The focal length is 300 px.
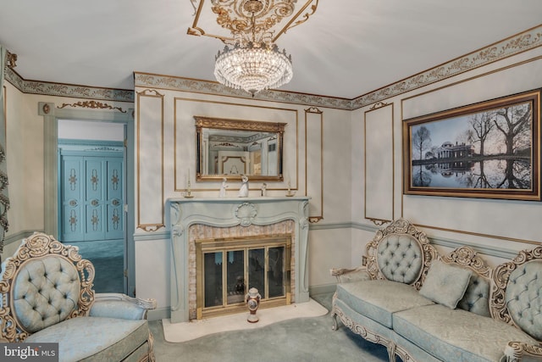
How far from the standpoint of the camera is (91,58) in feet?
9.34

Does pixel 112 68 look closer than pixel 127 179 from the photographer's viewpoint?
Yes

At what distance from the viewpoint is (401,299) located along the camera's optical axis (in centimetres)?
259

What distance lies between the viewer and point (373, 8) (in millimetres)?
2004

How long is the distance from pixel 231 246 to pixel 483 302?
2.43 meters

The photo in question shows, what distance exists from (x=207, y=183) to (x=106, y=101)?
1696mm

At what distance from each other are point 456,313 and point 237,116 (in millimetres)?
2957

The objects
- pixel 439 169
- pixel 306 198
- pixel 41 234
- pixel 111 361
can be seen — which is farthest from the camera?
pixel 306 198

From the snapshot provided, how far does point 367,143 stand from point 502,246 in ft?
6.39

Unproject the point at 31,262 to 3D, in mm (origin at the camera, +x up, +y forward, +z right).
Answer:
(-591, 2189, -1740)

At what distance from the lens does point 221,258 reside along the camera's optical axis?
3.47 m

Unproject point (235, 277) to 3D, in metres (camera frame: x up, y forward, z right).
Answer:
(-1.13, 3.53, -0.42)

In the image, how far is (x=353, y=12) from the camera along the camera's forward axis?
2053 mm

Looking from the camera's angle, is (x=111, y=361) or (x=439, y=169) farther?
(x=439, y=169)

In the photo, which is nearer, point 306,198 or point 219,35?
point 219,35

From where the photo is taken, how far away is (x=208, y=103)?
3.59 meters

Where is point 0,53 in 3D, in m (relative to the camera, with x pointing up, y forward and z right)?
(1.03, 2.44, -2.19)

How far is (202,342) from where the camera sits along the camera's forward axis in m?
2.82

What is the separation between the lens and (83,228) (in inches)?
289

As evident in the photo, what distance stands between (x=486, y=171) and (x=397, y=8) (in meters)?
1.65

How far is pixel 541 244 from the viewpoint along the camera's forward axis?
231cm

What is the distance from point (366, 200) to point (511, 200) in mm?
1742

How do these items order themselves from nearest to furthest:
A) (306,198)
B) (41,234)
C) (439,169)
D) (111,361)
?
1. (111,361)
2. (41,234)
3. (439,169)
4. (306,198)
